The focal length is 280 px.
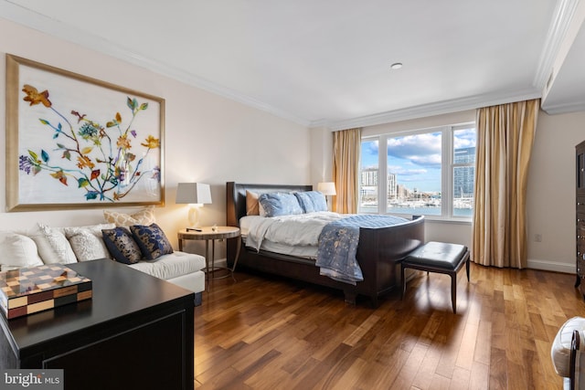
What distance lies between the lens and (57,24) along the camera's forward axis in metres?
2.50

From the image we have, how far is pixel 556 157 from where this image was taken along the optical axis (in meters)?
3.92

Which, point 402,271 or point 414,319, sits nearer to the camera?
point 414,319

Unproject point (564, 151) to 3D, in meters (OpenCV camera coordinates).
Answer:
(3.76, -0.61, 3.87)

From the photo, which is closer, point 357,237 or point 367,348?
point 367,348

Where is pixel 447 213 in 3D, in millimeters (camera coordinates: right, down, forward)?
(2670, 315, 4824)

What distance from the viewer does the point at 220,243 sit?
403cm

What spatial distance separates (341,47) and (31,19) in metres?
2.77

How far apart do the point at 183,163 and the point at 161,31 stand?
1.50 metres

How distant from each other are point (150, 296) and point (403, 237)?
277 centimetres

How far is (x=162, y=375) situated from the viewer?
0.88 m

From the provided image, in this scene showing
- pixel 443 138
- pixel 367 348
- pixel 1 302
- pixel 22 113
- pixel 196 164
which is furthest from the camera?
pixel 443 138

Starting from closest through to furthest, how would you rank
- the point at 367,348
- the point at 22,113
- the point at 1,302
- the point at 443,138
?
the point at 1,302 → the point at 367,348 → the point at 22,113 → the point at 443,138

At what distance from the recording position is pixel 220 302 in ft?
9.14

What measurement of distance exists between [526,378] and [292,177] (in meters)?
4.30

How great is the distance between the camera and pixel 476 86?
3844mm

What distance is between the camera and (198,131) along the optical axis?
3.78 metres

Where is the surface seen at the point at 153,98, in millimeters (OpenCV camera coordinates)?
(-1628, -1131, 3270)

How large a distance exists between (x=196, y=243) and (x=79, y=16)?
2.59 meters

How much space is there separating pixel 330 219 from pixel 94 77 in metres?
2.94

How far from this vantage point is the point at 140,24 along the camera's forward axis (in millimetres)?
2512

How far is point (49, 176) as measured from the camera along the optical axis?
8.36ft

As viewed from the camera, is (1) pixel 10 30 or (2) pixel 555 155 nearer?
(1) pixel 10 30
